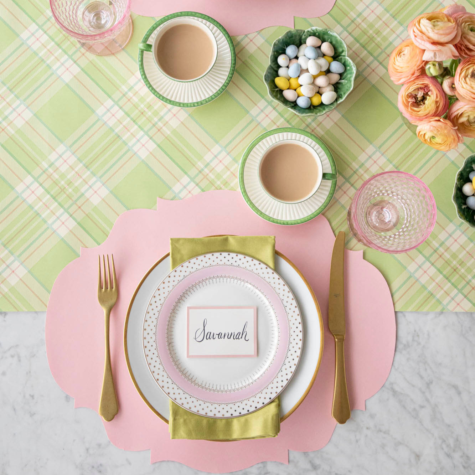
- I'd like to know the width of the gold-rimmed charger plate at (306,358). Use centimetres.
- around 24.6 centimetres
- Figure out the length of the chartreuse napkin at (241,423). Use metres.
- around 0.248 metres
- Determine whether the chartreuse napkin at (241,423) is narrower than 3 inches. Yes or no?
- no
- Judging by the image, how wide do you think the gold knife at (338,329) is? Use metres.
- around 0.018 metres
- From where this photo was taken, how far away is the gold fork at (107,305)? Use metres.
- around 0.817 metres
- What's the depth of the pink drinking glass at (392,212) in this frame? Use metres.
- around 0.822 metres
